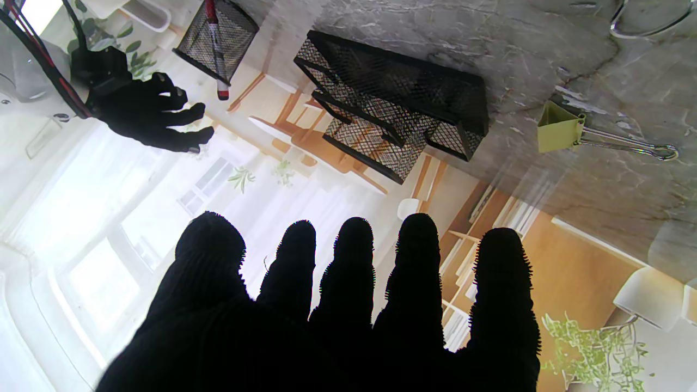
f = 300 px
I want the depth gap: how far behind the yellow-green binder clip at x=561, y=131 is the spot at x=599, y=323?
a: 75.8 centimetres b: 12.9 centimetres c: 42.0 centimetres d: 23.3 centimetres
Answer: d
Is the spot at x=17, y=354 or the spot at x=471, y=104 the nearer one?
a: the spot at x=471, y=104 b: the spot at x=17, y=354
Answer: a
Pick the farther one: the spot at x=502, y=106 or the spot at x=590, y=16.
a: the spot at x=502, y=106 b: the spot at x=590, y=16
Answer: a
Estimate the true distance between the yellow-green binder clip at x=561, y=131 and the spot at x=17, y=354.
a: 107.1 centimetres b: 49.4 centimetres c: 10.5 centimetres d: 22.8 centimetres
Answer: a
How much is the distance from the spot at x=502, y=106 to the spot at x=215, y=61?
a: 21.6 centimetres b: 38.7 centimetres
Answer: b
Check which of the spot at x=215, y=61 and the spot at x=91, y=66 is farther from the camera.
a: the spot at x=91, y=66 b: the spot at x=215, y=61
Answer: b
